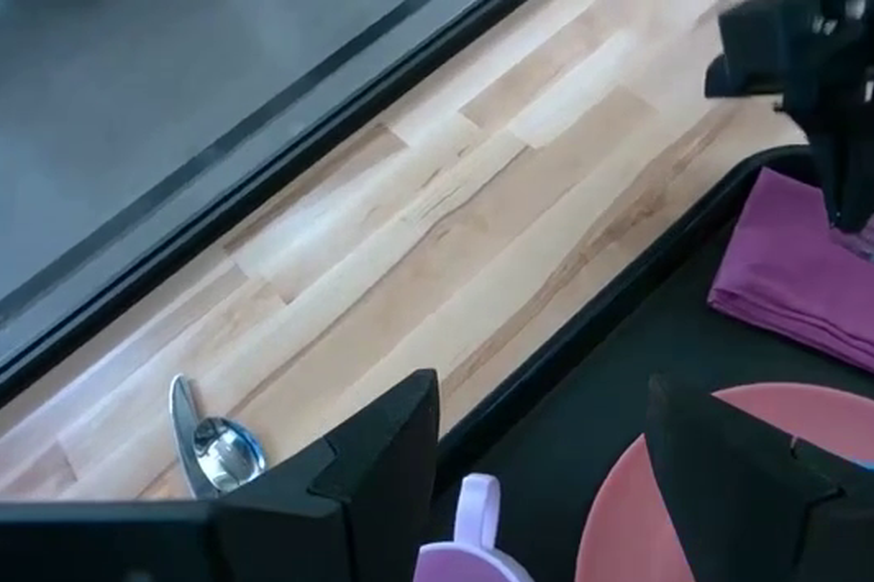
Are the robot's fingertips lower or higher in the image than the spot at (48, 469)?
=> The robot's fingertips are higher in the image.
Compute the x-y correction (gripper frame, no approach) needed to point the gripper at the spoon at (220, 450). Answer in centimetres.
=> The in-plane displacement from the gripper axis to the spoon at (220, 450) amounts to 18.5 centimetres left and 15.0 centimetres down.
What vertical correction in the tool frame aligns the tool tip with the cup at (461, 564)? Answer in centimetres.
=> The up/down offset of the cup at (461, 564) from the tool axis, in the gripper's frame, is 14.2 centimetres down.
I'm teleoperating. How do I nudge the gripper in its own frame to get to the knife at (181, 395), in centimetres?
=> Shift 24.0 centimetres left, 14.3 centimetres down and 24.3 centimetres forward.
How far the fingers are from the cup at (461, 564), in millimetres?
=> I'd put it at 171 millimetres.
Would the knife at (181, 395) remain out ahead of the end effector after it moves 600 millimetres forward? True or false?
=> False
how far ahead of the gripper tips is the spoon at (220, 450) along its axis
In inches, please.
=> 7.4 inches ahead.
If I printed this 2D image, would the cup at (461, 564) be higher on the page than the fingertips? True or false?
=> False.
